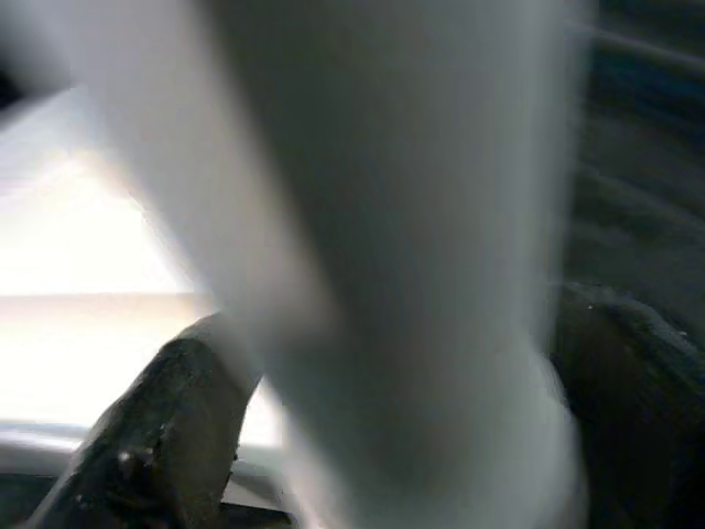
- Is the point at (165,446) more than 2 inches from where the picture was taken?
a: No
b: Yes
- b
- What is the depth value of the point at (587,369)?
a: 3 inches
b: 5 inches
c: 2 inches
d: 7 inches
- a
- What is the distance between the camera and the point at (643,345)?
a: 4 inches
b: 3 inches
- b
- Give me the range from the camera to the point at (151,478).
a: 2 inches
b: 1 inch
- a
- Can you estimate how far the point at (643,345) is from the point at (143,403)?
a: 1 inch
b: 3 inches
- b
